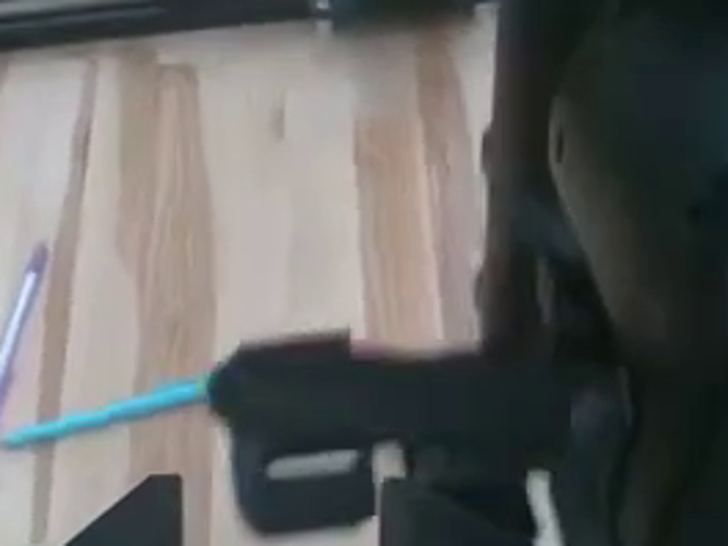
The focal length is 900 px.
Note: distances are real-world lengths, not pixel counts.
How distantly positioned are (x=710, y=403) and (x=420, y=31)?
575 millimetres

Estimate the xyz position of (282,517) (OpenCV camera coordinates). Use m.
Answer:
(-0.020, 0.059, 0.213)

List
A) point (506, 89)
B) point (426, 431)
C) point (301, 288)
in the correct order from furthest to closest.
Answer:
1. point (301, 288)
2. point (426, 431)
3. point (506, 89)

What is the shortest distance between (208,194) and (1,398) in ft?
0.606

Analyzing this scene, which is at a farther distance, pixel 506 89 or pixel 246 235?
pixel 246 235

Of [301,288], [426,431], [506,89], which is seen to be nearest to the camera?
[506,89]

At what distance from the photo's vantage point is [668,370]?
0.365ft

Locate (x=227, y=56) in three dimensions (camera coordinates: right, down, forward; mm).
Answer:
(-98, -153, 643)

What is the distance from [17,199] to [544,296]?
1.560 feet

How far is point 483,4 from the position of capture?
2.131ft

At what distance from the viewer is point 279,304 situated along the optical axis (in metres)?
0.534

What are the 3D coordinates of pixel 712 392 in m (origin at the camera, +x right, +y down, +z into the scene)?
(0.037, 0.013, 0.104)

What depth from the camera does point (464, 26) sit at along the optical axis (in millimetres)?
652

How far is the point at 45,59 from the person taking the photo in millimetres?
647

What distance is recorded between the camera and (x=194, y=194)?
0.578 m

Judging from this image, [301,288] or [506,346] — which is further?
[301,288]

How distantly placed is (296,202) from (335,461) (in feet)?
1.238

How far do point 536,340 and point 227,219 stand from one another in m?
0.396

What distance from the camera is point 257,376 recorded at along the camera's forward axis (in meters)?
0.204

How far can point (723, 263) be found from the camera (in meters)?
0.101

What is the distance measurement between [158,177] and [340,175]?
0.390 ft

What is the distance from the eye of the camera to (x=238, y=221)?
0.566m
